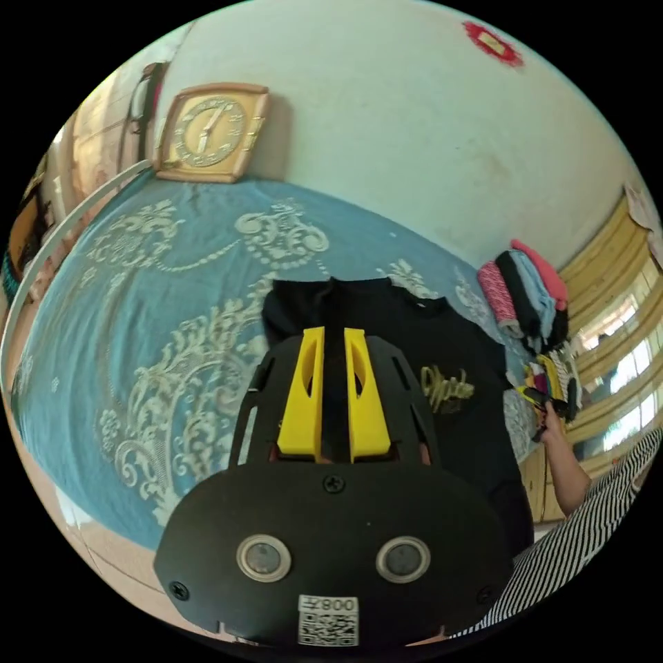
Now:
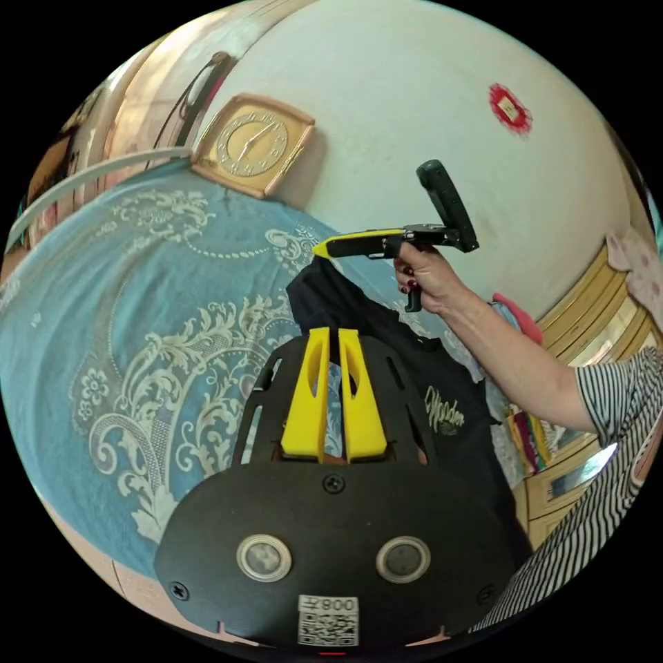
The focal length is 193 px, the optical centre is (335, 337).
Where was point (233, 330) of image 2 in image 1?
[204, 345]
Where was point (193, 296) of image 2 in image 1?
[167, 320]
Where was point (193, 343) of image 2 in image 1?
[172, 367]
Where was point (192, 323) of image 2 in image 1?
[169, 348]
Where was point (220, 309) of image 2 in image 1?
[192, 326]
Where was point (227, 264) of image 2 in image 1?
[196, 273]
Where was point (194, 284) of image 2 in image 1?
[166, 307]
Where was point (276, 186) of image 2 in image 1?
[245, 165]
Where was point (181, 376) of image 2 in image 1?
[167, 399]
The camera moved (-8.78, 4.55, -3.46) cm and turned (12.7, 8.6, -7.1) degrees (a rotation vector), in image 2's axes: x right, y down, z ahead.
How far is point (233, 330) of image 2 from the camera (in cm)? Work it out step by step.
Match in image 1: (204, 345)
Lens distortion: too large to triangulate
Depth by eye ≈ 24.3 cm
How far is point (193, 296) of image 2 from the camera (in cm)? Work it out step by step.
Match in image 1: (167, 320)
Lens distortion: too large to triangulate
Depth by eye ≈ 23.2 cm
